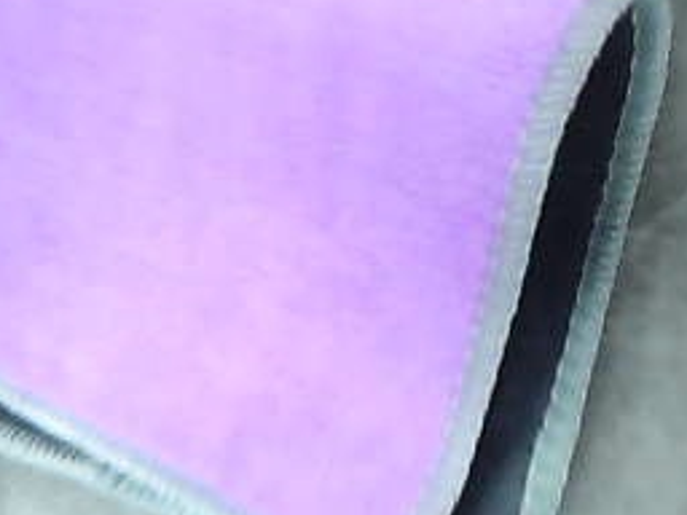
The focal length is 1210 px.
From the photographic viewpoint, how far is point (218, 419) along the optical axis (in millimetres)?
236

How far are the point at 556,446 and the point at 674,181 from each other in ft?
0.161

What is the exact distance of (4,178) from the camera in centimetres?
26.3

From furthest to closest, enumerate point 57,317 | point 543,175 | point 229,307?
point 57,317 → point 229,307 → point 543,175

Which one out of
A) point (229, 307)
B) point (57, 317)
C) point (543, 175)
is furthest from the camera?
point (57, 317)

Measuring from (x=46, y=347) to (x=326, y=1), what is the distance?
9.8 cm

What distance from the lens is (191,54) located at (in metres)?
0.234

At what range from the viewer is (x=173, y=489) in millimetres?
241

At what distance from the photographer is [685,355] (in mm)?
201

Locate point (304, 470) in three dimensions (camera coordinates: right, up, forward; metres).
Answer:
(-0.007, -0.040, 0.223)

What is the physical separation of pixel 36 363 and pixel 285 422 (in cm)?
6.5

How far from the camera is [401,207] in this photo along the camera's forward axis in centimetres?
21.1

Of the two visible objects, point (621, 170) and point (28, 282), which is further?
point (28, 282)

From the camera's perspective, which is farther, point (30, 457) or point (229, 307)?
point (30, 457)

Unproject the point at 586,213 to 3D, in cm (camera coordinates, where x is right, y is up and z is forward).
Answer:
(4.1, 0.7, 20.8)

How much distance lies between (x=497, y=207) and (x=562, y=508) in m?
0.055

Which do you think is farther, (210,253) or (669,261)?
(210,253)

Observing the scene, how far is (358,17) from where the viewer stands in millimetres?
213

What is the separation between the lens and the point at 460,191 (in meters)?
0.203

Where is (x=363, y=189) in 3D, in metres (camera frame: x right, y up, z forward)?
(0.004, 0.012, 0.216)

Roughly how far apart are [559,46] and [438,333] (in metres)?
0.052

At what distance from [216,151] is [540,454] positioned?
0.084 m

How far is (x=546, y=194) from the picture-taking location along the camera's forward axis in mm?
209
